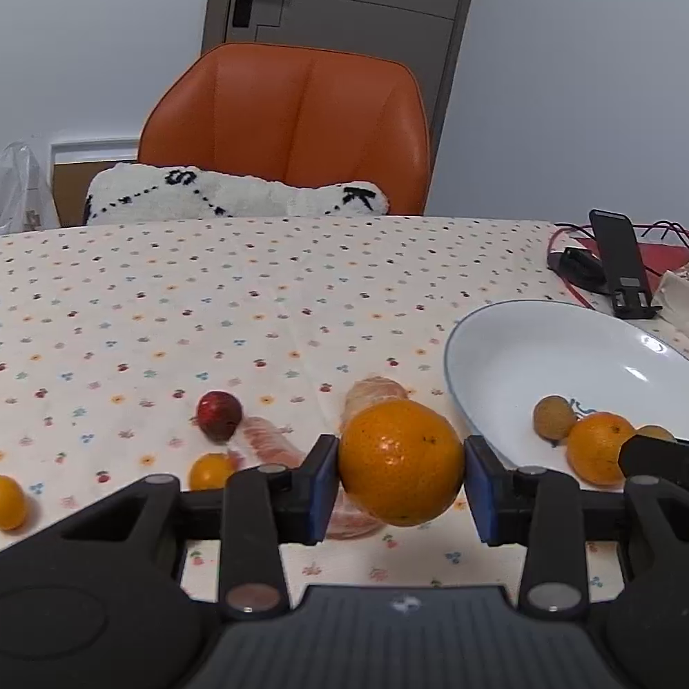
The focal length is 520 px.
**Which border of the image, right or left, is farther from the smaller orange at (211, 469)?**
right

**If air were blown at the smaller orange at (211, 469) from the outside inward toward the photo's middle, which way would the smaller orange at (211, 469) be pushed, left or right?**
right

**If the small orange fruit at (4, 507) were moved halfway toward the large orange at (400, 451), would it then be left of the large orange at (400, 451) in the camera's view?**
yes

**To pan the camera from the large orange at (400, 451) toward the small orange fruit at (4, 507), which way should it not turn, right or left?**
right

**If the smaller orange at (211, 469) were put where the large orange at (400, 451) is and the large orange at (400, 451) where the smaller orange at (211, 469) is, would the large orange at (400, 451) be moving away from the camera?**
yes

